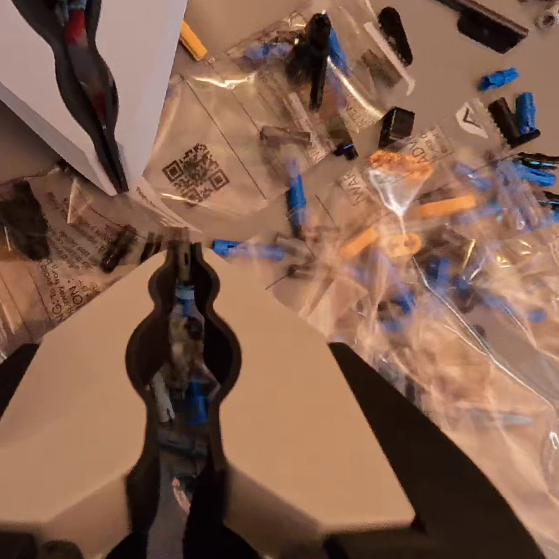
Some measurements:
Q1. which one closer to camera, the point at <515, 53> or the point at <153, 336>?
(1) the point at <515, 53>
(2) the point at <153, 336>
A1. 2

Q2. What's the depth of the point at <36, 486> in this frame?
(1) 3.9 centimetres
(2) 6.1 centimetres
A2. 2

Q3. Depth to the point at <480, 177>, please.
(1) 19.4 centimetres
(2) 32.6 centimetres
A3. 1

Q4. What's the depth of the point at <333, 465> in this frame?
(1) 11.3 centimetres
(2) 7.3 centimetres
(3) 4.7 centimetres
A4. 2

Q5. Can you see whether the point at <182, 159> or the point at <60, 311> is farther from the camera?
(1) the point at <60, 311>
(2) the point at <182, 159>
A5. 2

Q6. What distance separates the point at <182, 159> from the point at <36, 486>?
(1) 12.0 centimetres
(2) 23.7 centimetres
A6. 1

